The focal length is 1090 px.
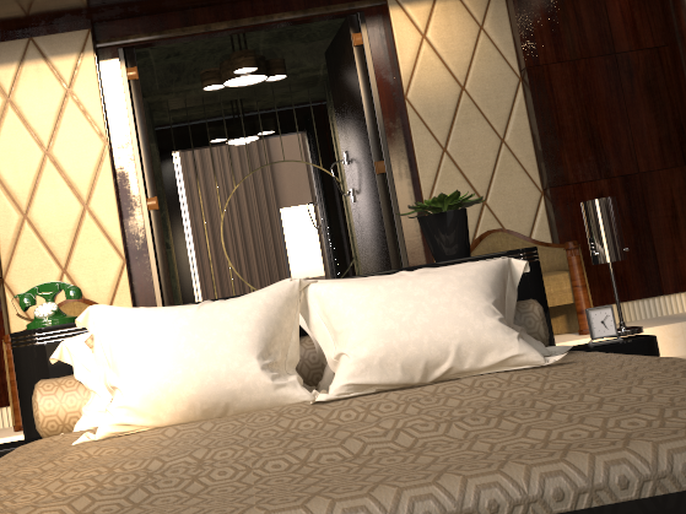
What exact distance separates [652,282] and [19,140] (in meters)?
3.17

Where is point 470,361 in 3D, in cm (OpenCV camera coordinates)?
(27, 22, 237)

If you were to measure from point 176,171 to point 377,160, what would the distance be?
6.82ft

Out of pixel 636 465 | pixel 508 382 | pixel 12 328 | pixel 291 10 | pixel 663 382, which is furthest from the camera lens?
pixel 291 10

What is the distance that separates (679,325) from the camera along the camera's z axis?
474cm

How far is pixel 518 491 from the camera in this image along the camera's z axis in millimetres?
1213

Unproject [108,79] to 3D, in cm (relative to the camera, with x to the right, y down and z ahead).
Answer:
(-119, -90, 544)

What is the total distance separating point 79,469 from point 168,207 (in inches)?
216

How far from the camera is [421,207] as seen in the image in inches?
127

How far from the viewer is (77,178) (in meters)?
5.25

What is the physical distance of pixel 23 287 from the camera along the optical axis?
5200 mm

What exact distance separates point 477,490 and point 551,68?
4.47 meters

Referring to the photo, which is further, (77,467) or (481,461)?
(77,467)

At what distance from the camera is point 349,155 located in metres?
6.14

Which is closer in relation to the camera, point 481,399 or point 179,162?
point 481,399

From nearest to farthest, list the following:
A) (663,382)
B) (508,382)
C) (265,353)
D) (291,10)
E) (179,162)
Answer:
1. (663,382)
2. (508,382)
3. (265,353)
4. (291,10)
5. (179,162)

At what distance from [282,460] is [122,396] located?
924 millimetres

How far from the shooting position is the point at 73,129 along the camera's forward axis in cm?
527

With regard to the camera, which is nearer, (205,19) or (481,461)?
(481,461)

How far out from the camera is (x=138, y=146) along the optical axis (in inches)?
214

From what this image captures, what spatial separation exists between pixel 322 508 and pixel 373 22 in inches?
182

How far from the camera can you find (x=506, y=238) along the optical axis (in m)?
5.32

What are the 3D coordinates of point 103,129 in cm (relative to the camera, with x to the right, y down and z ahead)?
(-118, -63, 529)
